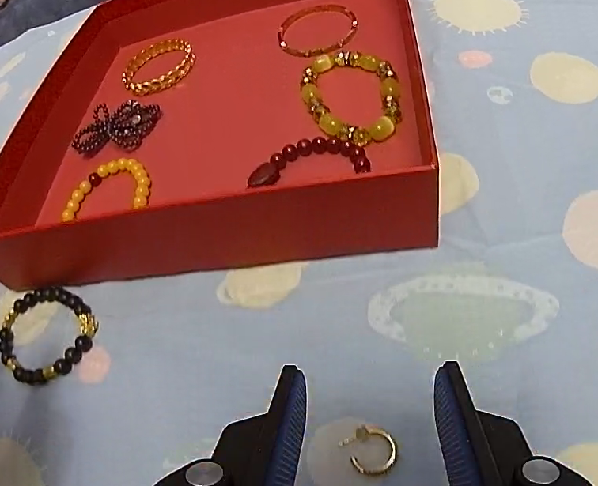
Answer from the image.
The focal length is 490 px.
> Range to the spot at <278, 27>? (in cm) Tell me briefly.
32.8 centimetres or so.
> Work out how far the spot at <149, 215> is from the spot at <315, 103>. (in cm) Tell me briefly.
Looks like 11.5 centimetres.
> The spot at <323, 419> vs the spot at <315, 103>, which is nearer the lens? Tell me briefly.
Should be the spot at <323, 419>.
